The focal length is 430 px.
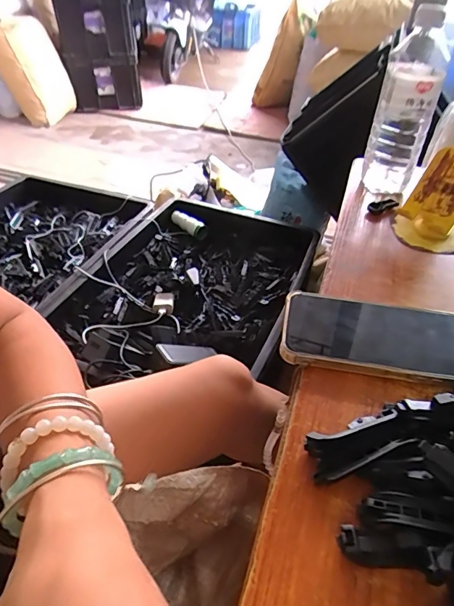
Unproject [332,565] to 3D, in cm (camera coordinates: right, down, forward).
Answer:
(5.9, 14.5, 24.0)

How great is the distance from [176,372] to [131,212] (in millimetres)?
764

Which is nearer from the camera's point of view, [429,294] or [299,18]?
[429,294]

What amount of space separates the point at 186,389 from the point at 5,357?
200mm

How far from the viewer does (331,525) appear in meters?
0.26

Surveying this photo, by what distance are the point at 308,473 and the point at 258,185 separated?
1319 millimetres

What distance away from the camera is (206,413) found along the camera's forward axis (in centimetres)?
43.9

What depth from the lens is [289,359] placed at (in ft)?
1.14

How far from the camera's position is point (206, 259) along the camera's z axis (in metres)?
1.04

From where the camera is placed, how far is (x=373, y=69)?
2.910 ft

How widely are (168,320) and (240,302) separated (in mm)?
157

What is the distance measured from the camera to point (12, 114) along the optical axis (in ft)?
7.89

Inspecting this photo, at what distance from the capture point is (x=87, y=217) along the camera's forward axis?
1127 mm

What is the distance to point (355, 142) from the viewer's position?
870 mm

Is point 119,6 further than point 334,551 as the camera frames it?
Yes

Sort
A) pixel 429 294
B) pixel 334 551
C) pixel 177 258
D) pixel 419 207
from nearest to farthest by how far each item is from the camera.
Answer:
pixel 334 551 → pixel 429 294 → pixel 419 207 → pixel 177 258

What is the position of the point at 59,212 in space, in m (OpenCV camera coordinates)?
(-0.444, -0.242, 1.153)

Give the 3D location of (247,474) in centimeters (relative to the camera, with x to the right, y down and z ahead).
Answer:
(1.5, 12.9, 32.7)

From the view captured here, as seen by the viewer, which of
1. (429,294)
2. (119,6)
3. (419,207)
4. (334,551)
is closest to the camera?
(334,551)

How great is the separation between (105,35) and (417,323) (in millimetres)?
2621

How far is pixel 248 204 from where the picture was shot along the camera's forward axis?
4.717 ft

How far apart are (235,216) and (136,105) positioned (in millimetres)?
1887

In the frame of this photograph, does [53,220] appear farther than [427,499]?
Yes
